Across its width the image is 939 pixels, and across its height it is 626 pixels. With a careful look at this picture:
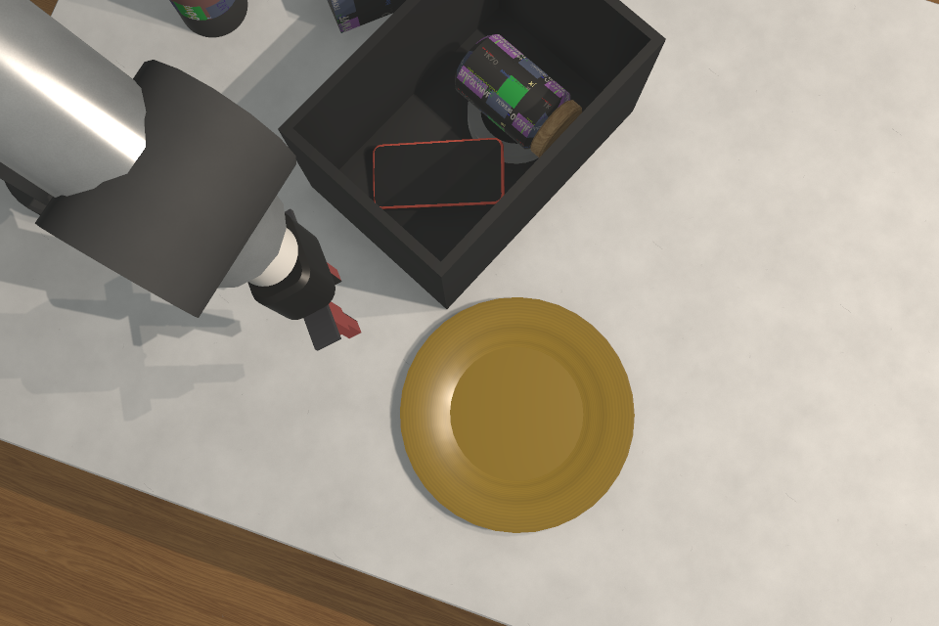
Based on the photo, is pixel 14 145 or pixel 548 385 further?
pixel 548 385

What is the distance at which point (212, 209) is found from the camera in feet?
1.619

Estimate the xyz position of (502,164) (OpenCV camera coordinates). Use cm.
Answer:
(3.4, -15.3, 91.3)

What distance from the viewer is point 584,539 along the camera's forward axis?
89.6cm

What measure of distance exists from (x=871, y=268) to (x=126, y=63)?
0.843 metres

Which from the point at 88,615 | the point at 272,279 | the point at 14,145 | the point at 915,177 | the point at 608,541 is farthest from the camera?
the point at 88,615

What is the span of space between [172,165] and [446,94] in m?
0.535

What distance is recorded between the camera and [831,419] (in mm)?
915

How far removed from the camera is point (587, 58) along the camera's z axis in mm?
927

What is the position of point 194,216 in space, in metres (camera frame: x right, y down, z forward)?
(-0.152, -0.053, 0.487)

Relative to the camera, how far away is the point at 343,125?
87.9cm

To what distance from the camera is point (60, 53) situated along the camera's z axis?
1.500 ft

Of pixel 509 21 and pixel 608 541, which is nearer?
pixel 608 541

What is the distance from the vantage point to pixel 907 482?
905 mm

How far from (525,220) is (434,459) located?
0.264 m

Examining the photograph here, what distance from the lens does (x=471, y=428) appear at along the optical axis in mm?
911

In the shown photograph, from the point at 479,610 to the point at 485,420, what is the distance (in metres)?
0.190
